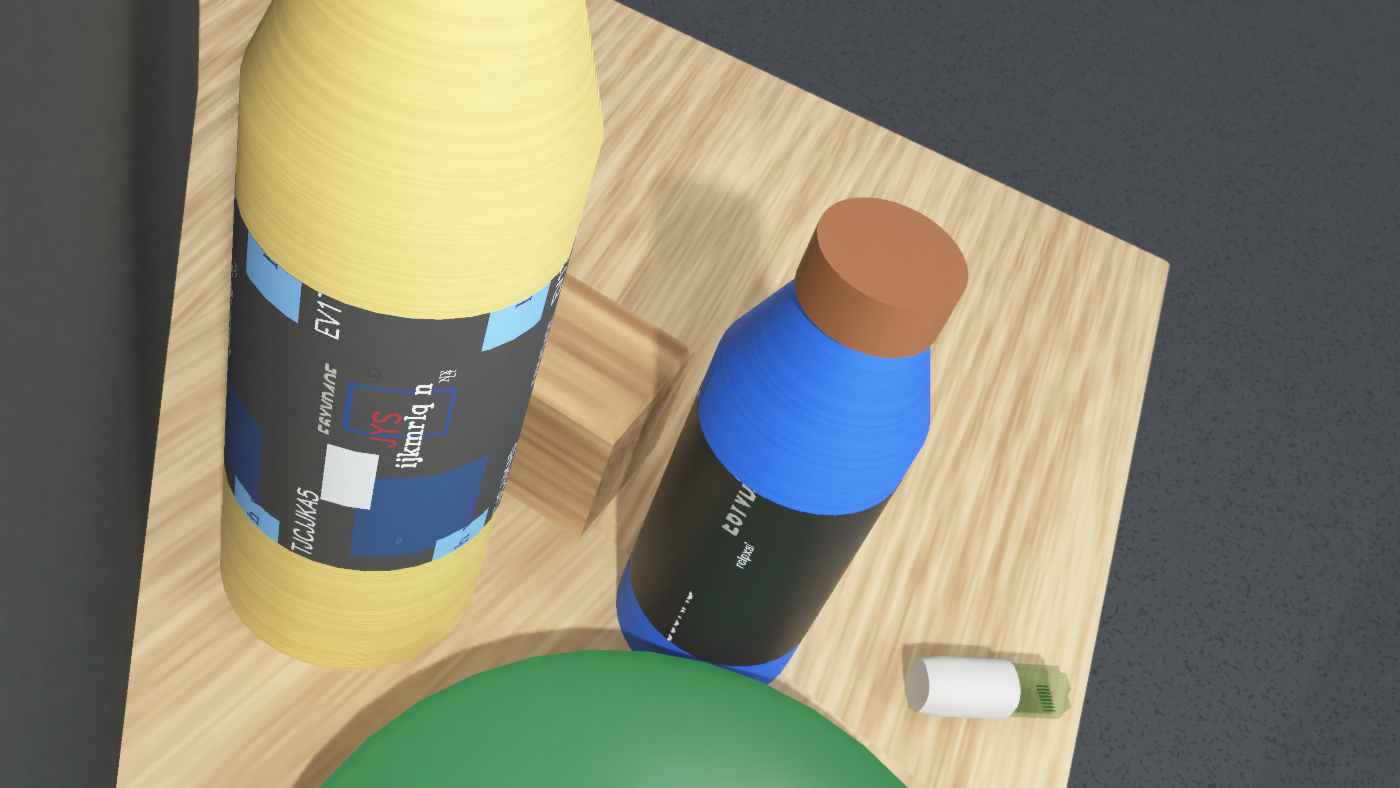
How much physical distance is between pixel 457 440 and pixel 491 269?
0.04 meters

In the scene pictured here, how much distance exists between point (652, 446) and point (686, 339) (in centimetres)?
5.0

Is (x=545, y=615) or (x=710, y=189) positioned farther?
(x=710, y=189)

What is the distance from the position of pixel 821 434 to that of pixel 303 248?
0.10 meters

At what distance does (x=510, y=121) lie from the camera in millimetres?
209

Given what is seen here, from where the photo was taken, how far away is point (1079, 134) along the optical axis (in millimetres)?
2033

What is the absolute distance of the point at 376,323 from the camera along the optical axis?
228mm

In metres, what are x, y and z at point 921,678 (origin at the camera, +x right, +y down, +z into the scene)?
(0.055, 0.070, 0.340)

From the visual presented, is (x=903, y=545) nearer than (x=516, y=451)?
No

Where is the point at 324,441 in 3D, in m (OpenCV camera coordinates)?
(-0.069, 0.009, 0.252)

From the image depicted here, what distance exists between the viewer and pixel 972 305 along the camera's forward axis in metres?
0.46

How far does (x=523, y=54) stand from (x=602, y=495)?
0.16 m

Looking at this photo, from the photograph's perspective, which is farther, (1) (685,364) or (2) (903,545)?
(2) (903,545)

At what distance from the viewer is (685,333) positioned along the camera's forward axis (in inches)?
16.22

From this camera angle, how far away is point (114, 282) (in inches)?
8.48

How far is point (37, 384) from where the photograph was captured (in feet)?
0.48

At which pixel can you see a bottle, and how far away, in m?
[794, 444], 0.266 m

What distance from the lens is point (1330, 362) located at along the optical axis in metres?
1.83
